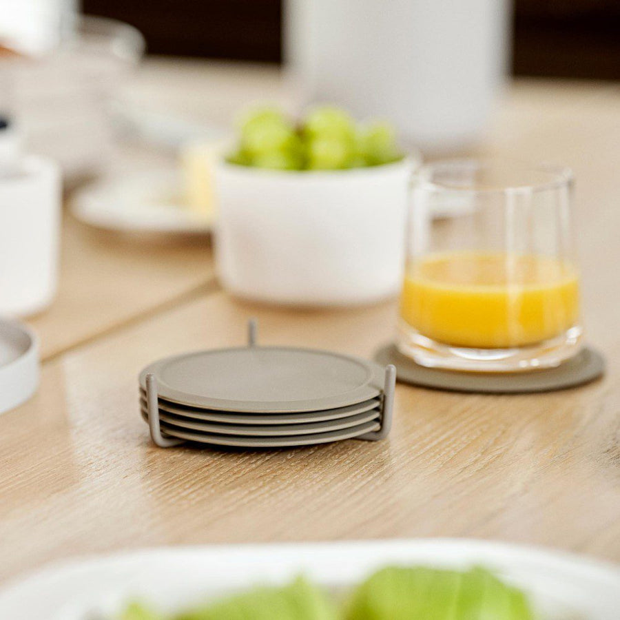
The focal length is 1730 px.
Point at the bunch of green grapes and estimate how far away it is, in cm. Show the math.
Location: (313, 142)
Edges: (239, 140), (396, 143)
Size in pixels = sqrt((396 - 239)**2 + (143 - 140)**2) = 157 px
Actual size ~ 8.1 cm
Distance from the camera = focal length * actual size / size in pixels = 1730 * 8.1 / 157 = 89.3 cm
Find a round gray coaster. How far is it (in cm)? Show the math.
Location: (497, 380)
Edges: (375, 359), (600, 376)
Size in pixels = sqrt((600 - 375)**2 + (376 - 359)**2) = 226 px
Actual size ~ 10.0 cm
Distance from the camera = focal length * actual size / size in pixels = 1730 * 10.0 / 226 = 76.5 cm
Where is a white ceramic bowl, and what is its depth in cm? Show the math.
Location: (311, 233)
Edges: (216, 236), (404, 231)
Size in pixels = sqrt((404 - 216)**2 + (236 - 231)**2) = 188 px
Actual size ~ 9.7 cm
Distance from the camera = focal length * actual size / size in pixels = 1730 * 9.7 / 188 = 89.3 cm
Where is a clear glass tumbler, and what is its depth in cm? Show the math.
Location: (490, 267)
Edges: (488, 370), (492, 162)
Size in pixels = sqrt((492 - 488)**2 + (370 - 162)**2) = 208 px
Actual size ~ 9.4 cm
Distance from the camera = focal length * actual size / size in pixels = 1730 * 9.4 / 208 = 78.2 cm
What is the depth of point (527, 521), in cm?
63.8
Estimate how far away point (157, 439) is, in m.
0.693
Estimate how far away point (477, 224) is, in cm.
78.5
